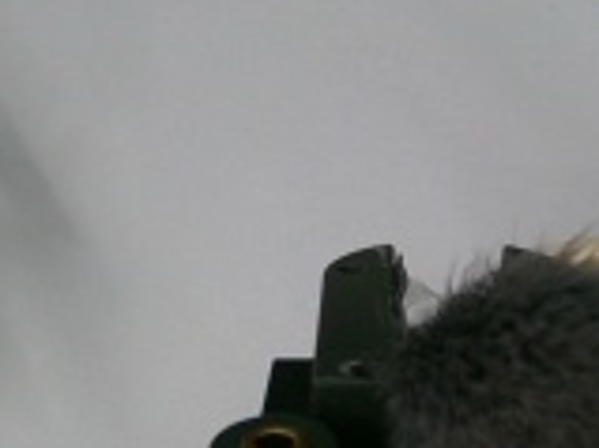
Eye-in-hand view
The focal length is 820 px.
Q: Can you measure the fluffy grey makeup brush at pixel (521,431) to the point at (352,24)? Round it.
A: 40cm
Q: The point at (32,201) or the fluffy grey makeup brush at pixel (521,431), farther from camera?
A: the point at (32,201)
Q: What's the distance from my viewpoint to the point at (352,24)? Round it.
A: 45cm
Q: Judge whether the point at (412,404) lies more than 14cm away from the camera.
A: no
Q: How far is the point at (480,242) from me, looking through this camera? Round it.
A: 37cm
